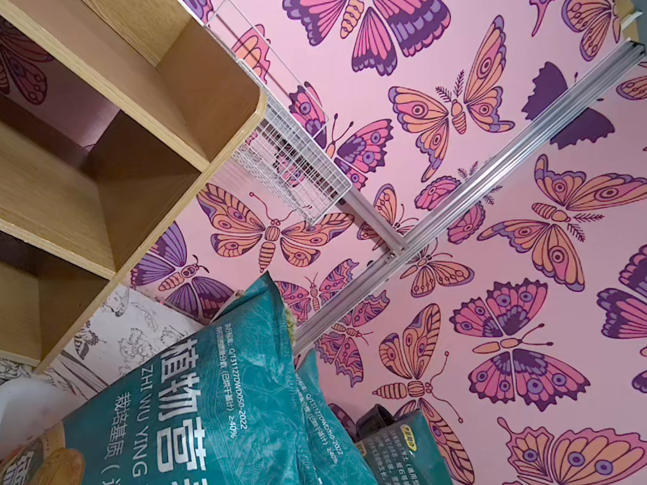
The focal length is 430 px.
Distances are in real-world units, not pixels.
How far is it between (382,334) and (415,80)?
0.511m

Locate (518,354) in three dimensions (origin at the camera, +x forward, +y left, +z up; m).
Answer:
(0.902, -0.339, -0.197)

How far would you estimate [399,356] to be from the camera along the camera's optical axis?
101.4 cm

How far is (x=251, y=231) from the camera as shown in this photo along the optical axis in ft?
2.835

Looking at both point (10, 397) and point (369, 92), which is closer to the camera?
point (10, 397)

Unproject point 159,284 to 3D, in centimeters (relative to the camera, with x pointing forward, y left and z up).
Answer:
(81.9, 33.2, -7.9)

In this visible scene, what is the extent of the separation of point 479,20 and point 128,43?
61.5 cm

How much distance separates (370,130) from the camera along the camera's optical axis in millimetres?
874

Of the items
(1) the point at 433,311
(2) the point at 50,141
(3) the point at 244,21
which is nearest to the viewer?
(2) the point at 50,141

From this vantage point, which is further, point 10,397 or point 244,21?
point 244,21

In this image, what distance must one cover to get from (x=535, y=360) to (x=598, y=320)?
11.0 cm

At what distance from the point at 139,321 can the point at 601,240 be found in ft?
2.736

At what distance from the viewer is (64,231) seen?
39.3 cm

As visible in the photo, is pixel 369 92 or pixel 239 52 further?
pixel 369 92

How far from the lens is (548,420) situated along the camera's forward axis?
83.3 centimetres

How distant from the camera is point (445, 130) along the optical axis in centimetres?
96.5

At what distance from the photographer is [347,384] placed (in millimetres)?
1046

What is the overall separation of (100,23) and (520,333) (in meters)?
0.854

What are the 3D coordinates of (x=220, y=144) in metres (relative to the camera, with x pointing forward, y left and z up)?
(0.406, 0.100, 0.087)

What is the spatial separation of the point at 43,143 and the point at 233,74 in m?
0.266

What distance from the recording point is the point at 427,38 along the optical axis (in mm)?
830

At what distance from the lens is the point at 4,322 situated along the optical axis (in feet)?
1.417

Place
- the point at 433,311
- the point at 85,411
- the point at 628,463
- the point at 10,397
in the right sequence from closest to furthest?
the point at 85,411, the point at 10,397, the point at 628,463, the point at 433,311
